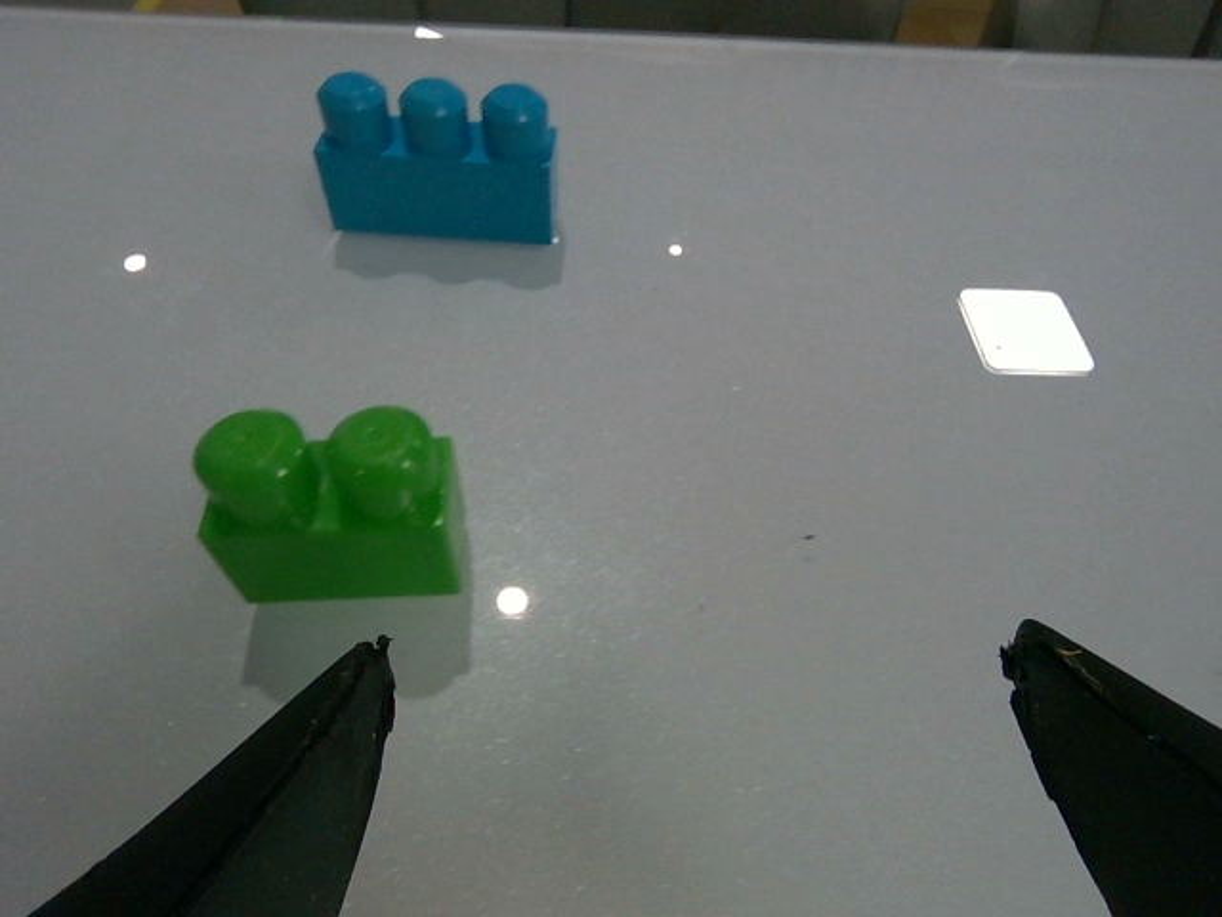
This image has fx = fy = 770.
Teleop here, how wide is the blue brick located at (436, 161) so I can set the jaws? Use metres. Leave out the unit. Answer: 0.064
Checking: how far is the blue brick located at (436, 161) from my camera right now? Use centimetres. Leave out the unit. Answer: 30.6
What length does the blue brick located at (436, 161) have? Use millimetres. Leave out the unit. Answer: 94
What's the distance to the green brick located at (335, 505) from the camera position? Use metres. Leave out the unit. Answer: 0.198
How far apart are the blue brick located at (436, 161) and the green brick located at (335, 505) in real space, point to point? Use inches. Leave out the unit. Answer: 6.7
